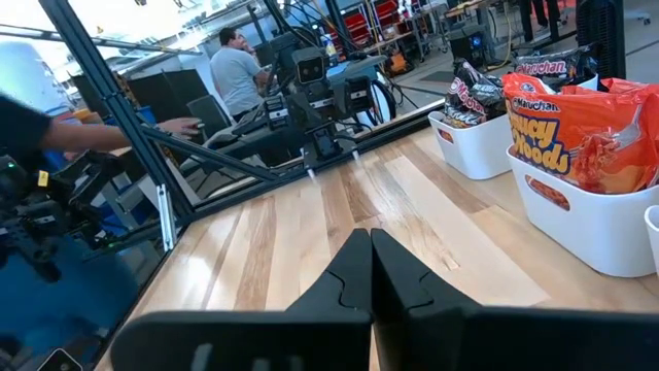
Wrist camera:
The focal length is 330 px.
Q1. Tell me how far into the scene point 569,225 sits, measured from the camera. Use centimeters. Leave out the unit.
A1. 26.8

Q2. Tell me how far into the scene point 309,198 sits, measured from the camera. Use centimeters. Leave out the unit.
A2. 57.6

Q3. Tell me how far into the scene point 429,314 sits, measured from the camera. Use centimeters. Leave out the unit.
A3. 5.6

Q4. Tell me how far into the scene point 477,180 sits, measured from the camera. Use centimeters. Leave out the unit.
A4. 43.6

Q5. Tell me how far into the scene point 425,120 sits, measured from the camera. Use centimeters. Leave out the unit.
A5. 68.0

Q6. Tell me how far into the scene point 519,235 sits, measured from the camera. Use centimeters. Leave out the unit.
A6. 32.4

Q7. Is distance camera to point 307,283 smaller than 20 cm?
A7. No.

